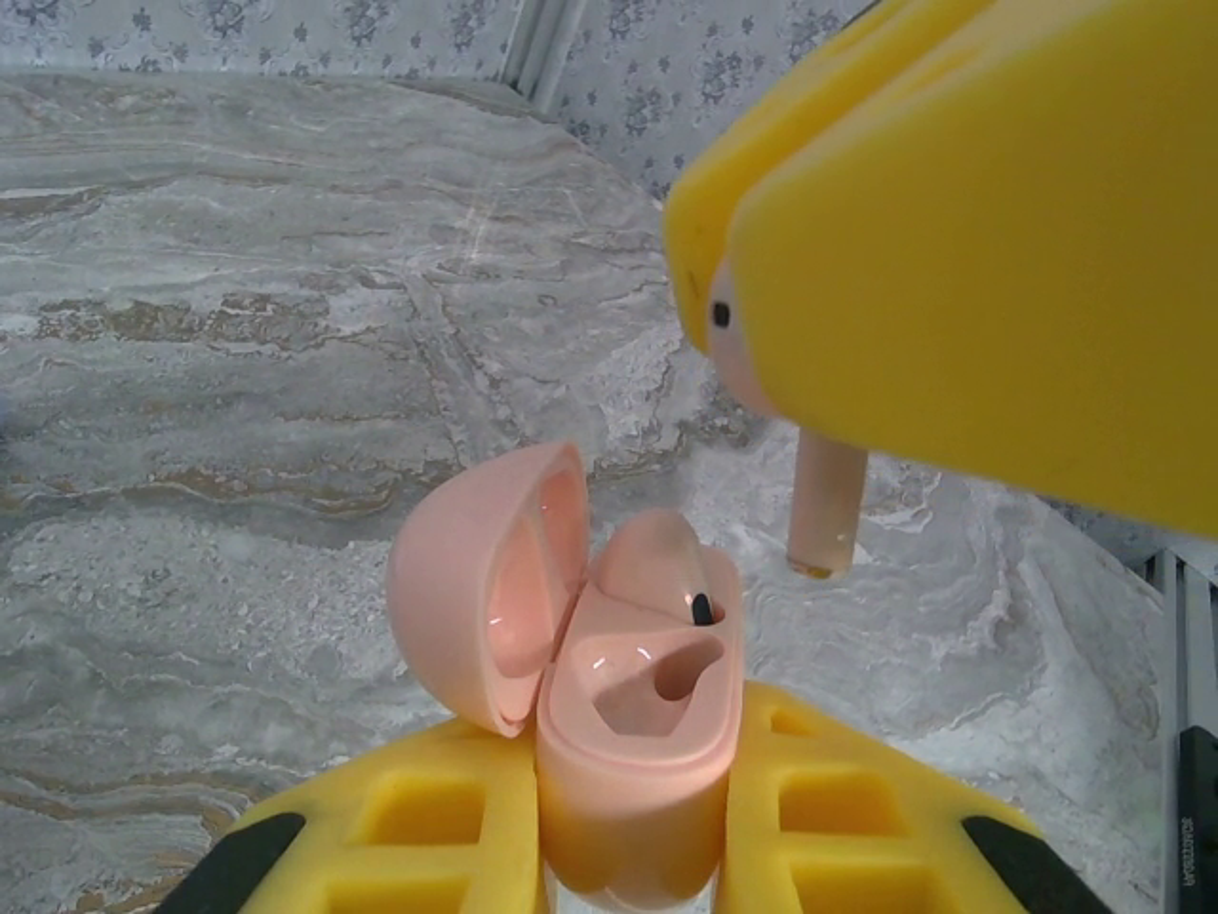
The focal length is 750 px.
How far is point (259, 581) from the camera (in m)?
0.263
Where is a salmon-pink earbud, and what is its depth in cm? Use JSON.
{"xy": [649, 570], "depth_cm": 8.8}
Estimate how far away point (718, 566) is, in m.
0.097
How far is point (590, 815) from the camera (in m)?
0.067
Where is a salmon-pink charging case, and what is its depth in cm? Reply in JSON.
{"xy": [619, 646], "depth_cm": 8.1}
